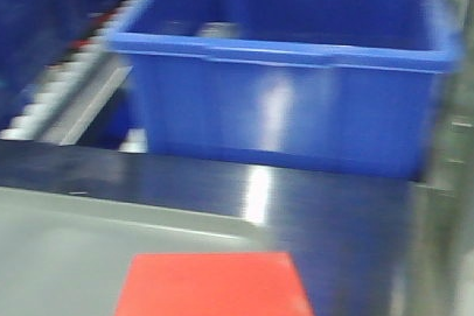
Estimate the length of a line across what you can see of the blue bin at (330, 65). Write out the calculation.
Real size: about 31.2 cm
Opposite edges: (133, 65), (455, 65)
Apparent size = 455 - 133 = 322 px
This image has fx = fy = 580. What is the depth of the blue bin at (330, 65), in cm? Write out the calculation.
Depth = focal length * real size / apparent size = 580 * 31.2 / 322 = 56.2 cm
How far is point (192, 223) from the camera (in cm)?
51.8
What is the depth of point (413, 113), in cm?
58.4
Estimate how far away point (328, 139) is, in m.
0.617
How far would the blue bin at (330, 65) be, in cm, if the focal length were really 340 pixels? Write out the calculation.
Depth = focal length * real size / apparent size = 340 * 31.2 / 322 = 32.9 cm
